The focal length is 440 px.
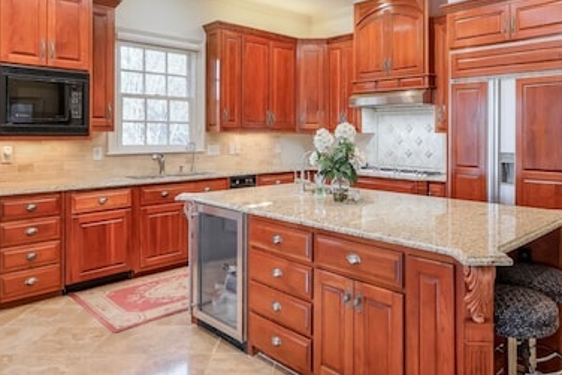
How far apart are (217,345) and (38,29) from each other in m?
2.89

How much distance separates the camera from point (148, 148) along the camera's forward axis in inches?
196

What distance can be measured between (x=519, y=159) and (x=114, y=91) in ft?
12.7

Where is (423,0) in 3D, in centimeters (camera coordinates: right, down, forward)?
(150, -195, 438)

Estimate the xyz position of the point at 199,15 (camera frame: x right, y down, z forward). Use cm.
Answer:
(-93, -202, 521)

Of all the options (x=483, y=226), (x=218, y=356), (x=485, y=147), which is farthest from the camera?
(x=485, y=147)

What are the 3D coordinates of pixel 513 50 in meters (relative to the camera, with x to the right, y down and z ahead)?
(2.00, -1.18, 3.54)

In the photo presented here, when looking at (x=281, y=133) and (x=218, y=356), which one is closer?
(x=218, y=356)

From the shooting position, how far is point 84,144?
4.55m

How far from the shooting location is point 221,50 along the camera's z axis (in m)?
5.11

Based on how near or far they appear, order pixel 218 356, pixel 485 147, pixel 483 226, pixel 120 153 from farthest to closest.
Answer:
pixel 120 153 > pixel 485 147 > pixel 218 356 > pixel 483 226

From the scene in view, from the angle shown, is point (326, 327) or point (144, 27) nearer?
point (326, 327)

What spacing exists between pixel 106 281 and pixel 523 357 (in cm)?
353

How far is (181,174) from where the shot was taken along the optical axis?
5.08 m

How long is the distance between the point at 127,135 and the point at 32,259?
1.60 metres

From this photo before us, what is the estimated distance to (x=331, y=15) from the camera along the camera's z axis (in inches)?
239

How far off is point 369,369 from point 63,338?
7.15 ft

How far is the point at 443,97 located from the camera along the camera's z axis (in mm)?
4456

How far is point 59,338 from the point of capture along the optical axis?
322cm

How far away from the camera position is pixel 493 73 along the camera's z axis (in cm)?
369

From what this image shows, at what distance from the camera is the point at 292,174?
5.64 meters

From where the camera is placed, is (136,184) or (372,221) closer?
(372,221)

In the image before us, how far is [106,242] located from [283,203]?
7.08ft
